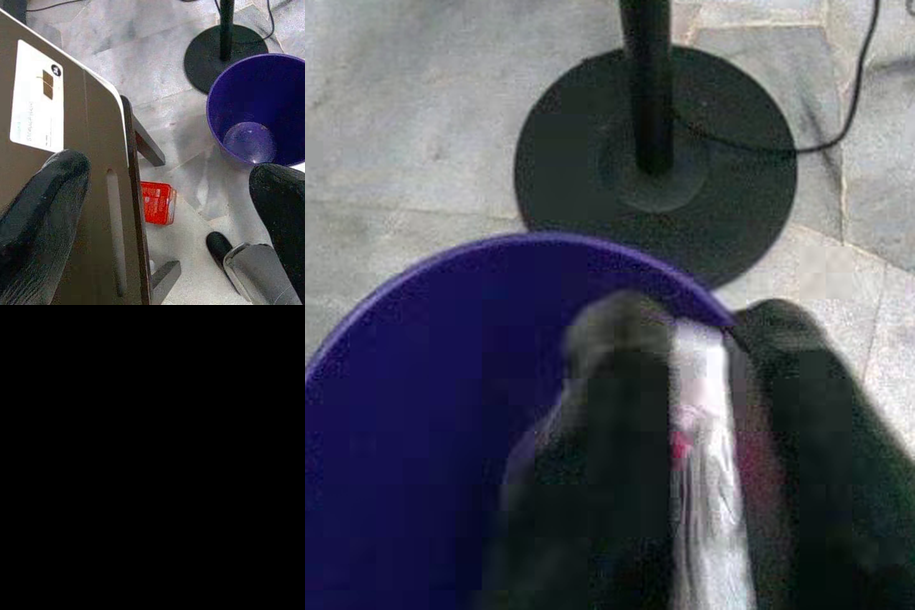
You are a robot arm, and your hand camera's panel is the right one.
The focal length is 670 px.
The real-world distance between point (397, 126) and point (824, 76) is approximately 0.452 metres.
The vector from point (612, 182) to point (468, 50) has a length of 0.237 metres.
A string stretched from point (760, 143) to point (629, 177) would measure 0.133 metres.
